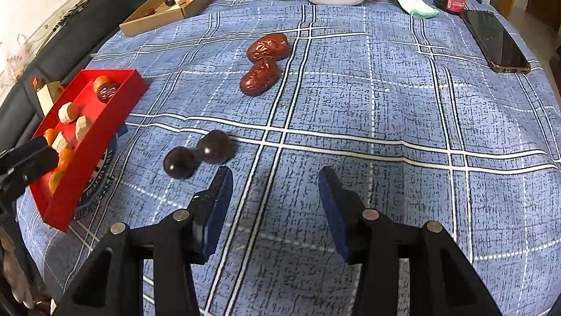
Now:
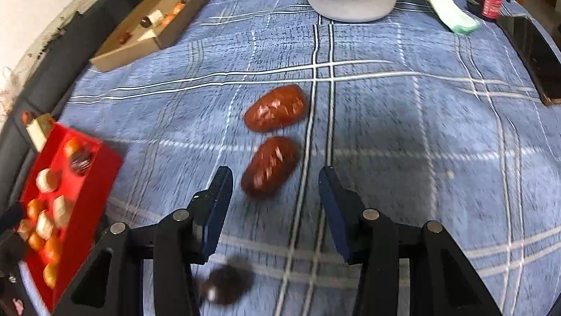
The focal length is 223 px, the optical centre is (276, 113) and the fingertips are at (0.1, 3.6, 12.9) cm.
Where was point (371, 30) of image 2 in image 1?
[343, 10]
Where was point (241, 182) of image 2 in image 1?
[239, 84]
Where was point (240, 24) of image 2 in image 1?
[250, 5]
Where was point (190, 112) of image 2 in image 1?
[207, 54]
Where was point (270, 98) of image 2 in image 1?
[266, 38]
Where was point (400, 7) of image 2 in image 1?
[374, 0]
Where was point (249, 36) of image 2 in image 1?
[255, 11]
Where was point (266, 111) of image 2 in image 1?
[262, 45]
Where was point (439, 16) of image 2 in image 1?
[400, 4]
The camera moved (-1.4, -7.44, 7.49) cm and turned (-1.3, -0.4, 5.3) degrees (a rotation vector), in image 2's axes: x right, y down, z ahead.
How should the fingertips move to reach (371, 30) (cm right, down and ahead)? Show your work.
Same point in image 1: (343, 10)
Lens distortion: large, but it mostly cancels out here
Corrected for the turn = (343, 10) rotated by (1.3, 0.4, -5.3) degrees = (335, -2)
Shift in x = 335 - 371 = -36 px
Pixels from centre = 335 - 276 = 59 px
Depth = (focal length · move right - pixels from centre · move ahead) / shift = (223 · (-1.4) - 59 · 7.49) / (-36) = (-312.2 - 441.91) / (-36) = -754.11 / (-36) = 20.9 cm
Right of the camera ≈ 10.1 cm
Down from the camera ≈ -8.7 cm
From the fingertips = (right, down, depth) - fingertips = (10.1, -8.7, 20.9) - (0.1, 3.6, 12.9) = (10.0, -12.3, 8.0) cm
Between the fingers? no
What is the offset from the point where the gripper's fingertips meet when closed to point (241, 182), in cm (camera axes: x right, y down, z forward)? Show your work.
Same point in image 1: (239, 84)
Lens distortion: small
Corrected for the turn = (239, 84) rotated by (1.3, 0.4, -5.3) degrees = (238, 82)
Shift in y = 82 - 182 = -100 px
Pixels from centre = 82 - 113 = -31 px
Depth = (focal length · move down - pixels from centre · move ahead) / shift = (223 · (-7.44) - (-31) · 7.49) / (-100) = (-1659.12 - (-232.19)) / (-100) = -1426.93 / (-100) = 14.3 cm
Right of the camera ≈ -2.3 cm
Down from the camera ≈ 4.6 cm
From the fingertips = (right, down, depth) - fingertips = (-2.3, 4.6, 14.3) - (0.1, 3.6, 12.9) = (-2.4, 1.0, 1.4) cm
Between the fingers? maybe
